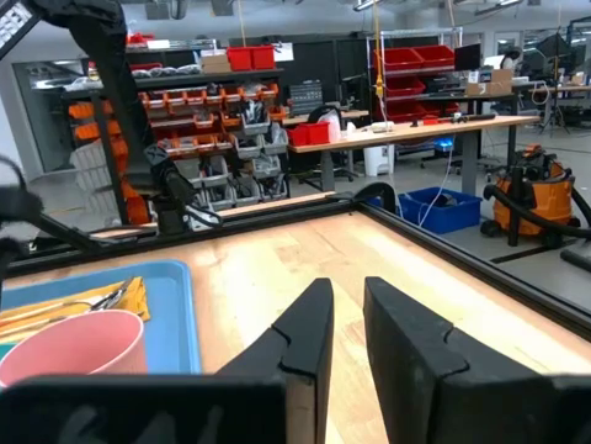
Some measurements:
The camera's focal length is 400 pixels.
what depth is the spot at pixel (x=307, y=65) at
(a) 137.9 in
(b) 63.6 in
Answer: (a) 137.9 in
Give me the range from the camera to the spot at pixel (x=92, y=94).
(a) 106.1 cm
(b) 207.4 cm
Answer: (b) 207.4 cm
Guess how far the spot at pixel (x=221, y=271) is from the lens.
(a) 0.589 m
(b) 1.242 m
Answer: (a) 0.589 m
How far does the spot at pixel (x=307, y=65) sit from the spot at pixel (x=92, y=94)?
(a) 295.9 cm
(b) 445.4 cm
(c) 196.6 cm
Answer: (c) 196.6 cm
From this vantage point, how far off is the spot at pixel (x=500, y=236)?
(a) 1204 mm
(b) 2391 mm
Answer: (b) 2391 mm
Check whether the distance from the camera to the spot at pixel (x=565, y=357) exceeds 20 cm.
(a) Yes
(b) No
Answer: (a) Yes
